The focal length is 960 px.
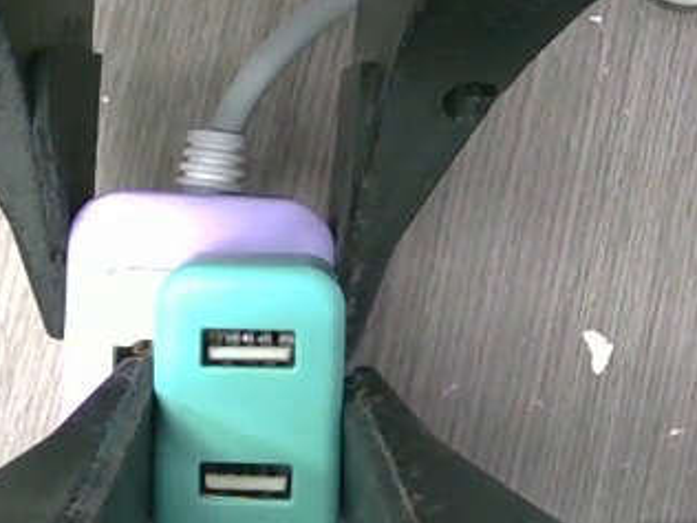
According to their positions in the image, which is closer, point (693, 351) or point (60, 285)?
point (60, 285)

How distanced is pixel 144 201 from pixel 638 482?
14.2cm

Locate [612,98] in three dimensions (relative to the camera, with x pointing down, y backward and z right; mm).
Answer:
(-41, -244, 65)

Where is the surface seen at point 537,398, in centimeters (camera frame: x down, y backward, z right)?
(3.3, -23.7, 4.5)

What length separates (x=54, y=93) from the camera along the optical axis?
0.15 m

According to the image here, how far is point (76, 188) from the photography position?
0.17 metres

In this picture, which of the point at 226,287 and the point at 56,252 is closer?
the point at 226,287

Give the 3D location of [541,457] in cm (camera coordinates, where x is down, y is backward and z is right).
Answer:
(4.8, -23.6, 4.6)

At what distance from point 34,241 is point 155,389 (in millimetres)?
56

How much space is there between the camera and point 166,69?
0.23 m

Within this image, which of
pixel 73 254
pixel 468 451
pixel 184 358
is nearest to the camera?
pixel 184 358

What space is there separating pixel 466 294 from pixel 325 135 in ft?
0.17

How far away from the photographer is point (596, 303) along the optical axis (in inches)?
9.46

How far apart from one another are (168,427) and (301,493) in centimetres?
2.0

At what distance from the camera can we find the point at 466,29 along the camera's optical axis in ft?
0.40

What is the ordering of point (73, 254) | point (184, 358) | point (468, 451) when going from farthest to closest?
point (468, 451) → point (73, 254) → point (184, 358)

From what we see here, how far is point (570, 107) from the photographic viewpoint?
243 millimetres

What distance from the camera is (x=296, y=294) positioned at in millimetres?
126

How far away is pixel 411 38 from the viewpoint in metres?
0.13

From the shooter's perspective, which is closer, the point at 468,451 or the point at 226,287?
the point at 226,287

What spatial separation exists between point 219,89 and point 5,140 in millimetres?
95

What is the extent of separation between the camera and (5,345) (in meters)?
0.23

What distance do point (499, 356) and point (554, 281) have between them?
2.3 centimetres
